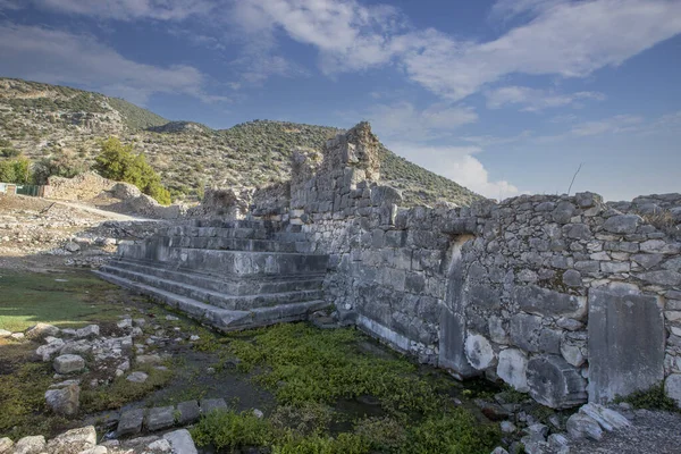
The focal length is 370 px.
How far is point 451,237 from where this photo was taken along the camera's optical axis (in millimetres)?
5469

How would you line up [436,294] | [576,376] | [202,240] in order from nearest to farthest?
[576,376] < [436,294] < [202,240]

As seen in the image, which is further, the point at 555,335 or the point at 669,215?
the point at 555,335

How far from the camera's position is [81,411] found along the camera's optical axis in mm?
3457

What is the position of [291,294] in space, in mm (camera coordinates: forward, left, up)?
(7699, 1039, -1421)

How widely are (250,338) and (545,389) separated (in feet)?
14.5

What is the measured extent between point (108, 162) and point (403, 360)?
35.1 metres

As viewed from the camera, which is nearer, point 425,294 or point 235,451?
point 235,451

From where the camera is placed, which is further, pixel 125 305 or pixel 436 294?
pixel 125 305

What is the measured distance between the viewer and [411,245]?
6.21 metres

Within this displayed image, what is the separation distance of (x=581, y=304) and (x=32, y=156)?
50.3 meters

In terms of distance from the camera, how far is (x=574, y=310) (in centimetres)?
366

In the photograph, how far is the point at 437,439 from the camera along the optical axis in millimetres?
3270

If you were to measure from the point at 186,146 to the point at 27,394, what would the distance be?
4883 cm

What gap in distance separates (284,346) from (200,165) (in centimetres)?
4074

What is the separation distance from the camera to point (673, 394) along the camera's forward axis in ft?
9.72

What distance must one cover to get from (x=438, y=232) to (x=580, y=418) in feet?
10.3

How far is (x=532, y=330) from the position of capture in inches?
159

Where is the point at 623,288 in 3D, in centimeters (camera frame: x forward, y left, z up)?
(329, -255, -56)

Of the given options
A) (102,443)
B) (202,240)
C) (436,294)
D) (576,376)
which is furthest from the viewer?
(202,240)

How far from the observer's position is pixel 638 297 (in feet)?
10.5

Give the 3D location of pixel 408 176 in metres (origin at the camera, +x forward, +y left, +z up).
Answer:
(37.28, -6.88, 5.15)

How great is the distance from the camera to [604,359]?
3.38m
